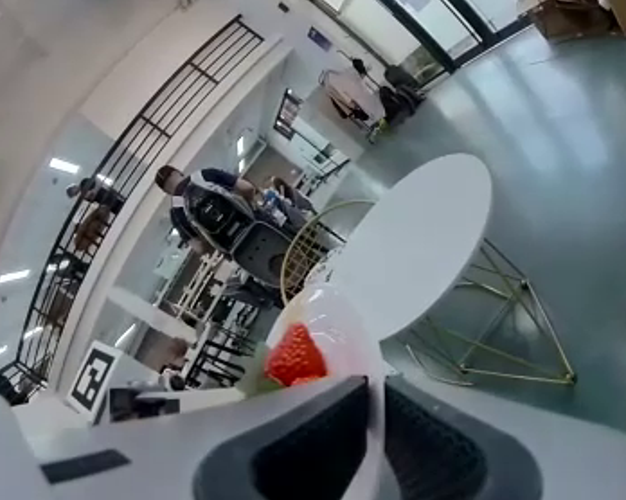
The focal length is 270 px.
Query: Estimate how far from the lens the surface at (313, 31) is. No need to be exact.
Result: ~388 cm
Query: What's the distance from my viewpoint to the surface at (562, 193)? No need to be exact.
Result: ~86 cm
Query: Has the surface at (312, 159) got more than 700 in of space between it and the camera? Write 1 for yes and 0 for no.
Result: 0
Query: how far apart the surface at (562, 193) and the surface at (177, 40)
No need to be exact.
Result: ~617 cm
